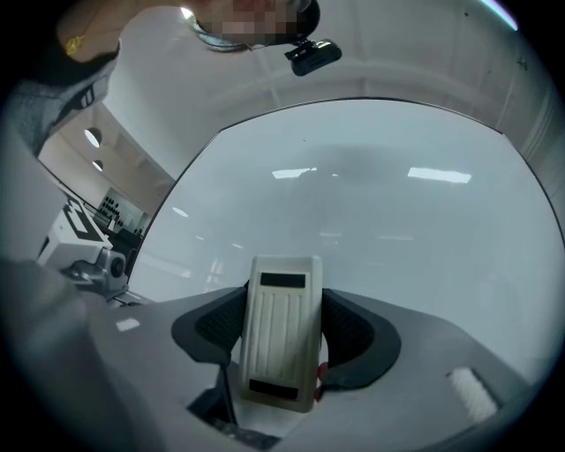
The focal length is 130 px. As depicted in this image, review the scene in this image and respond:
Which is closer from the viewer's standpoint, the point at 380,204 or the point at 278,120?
the point at 380,204

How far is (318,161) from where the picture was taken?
0.679 feet

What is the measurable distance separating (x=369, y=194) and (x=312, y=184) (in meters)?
0.08

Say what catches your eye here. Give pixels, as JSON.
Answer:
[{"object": "eraser", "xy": [283, 332]}]

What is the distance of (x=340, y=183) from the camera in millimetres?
172

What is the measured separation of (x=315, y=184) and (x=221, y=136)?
20.59 inches

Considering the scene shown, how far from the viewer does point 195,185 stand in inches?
12.71

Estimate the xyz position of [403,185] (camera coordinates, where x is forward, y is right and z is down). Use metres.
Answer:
(0.138, 0.159, -0.049)

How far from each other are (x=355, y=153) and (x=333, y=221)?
13.5cm

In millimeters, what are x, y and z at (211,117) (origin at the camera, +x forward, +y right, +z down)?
(1932, -1331, -1965)

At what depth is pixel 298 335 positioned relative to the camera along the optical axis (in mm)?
67

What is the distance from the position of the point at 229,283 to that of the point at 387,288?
7.05 inches

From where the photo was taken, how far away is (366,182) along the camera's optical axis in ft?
0.52

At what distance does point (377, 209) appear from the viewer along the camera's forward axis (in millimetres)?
137

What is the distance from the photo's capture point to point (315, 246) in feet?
0.47

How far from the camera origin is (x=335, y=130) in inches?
9.40

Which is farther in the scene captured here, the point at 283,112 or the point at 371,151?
the point at 283,112

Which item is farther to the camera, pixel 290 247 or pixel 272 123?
pixel 272 123
